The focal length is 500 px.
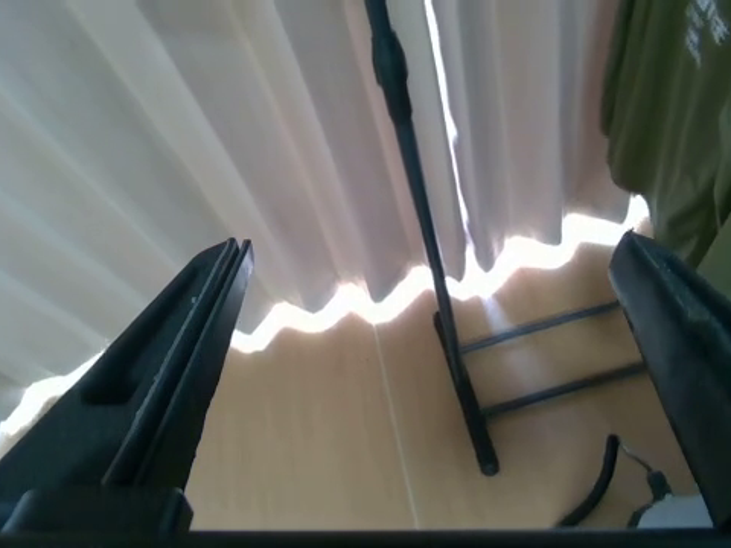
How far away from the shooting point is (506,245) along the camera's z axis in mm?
1190

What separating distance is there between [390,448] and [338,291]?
0.432 metres

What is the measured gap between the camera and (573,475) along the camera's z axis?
0.917m

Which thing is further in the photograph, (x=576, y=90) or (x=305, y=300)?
(x=305, y=300)

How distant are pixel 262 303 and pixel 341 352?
23.9 centimetres

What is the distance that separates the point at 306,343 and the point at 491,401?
0.488 m

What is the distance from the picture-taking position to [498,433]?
99.7 centimetres

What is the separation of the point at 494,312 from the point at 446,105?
52.0 centimetres

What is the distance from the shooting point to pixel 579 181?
3.472 ft

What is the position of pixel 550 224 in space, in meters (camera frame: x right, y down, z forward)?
(0.433, -0.117, 1.126)

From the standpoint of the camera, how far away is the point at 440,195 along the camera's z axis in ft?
3.352

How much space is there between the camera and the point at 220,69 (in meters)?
0.805

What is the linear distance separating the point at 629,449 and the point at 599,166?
0.588 metres

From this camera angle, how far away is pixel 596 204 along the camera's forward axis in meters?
1.122

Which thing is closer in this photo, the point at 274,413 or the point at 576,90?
the point at 576,90

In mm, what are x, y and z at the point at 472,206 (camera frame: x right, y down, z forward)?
(231, -147, 1050)

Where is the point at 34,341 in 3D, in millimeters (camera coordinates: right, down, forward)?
(-780, 160, 1184)

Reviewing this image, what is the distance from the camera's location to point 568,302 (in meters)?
1.122

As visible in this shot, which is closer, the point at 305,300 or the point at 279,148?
the point at 279,148

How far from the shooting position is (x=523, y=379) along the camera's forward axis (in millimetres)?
1050

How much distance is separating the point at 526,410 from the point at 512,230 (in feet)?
1.365
